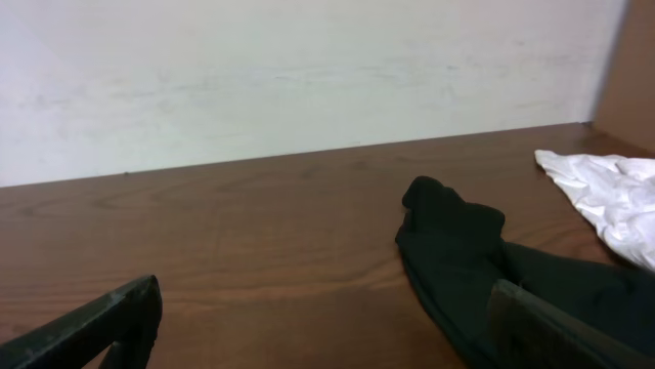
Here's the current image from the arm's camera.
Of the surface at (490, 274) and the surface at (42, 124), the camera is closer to the surface at (490, 274).
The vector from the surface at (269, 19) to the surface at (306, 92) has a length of 12.6 cm.
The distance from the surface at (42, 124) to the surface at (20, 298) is 34.4 cm.
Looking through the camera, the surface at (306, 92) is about 57.2 cm away.
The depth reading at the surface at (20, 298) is 35.0 cm.
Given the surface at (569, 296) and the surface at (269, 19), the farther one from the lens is the surface at (269, 19).
